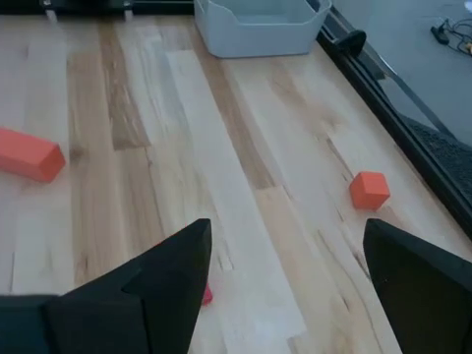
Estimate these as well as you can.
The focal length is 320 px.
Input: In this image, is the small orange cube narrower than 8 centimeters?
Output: Yes.
